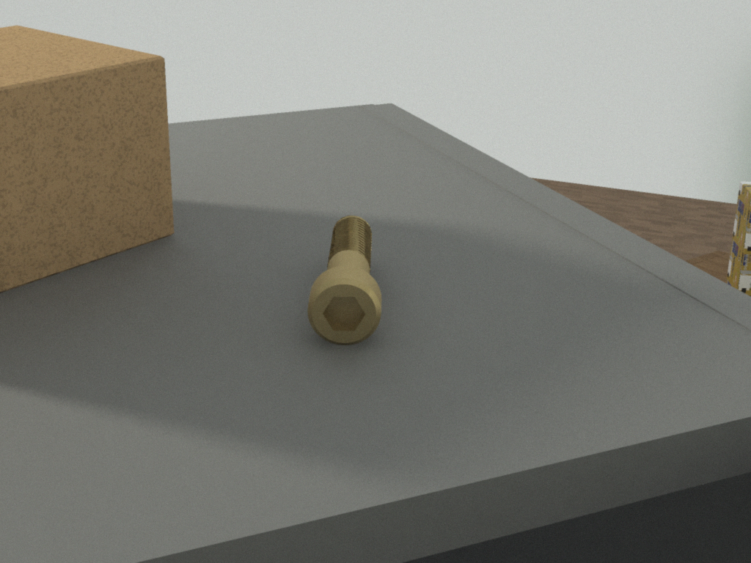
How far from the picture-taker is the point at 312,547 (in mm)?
232

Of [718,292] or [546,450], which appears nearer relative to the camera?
[546,450]

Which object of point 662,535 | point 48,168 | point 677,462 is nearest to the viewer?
point 677,462

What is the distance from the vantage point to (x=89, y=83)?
1.100 feet

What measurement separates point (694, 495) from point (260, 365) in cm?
14.0

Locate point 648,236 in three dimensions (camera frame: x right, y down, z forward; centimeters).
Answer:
(100.8, -16.6, 438.2)

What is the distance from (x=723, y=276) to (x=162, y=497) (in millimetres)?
1813

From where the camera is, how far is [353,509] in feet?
0.767

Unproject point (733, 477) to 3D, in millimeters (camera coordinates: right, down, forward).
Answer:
(99, 54, 329)

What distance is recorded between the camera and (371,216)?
0.395m

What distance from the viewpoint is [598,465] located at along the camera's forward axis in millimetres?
257

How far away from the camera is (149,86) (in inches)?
13.89

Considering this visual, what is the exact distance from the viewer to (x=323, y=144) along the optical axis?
1.560 feet

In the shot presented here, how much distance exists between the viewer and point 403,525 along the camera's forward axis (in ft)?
0.787

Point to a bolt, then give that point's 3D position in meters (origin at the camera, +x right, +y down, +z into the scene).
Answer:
(346, 287), at (-0.007, 0.002, 0.296)

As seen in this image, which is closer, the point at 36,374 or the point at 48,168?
the point at 36,374

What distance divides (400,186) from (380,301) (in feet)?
0.432

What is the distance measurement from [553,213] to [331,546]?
0.193m
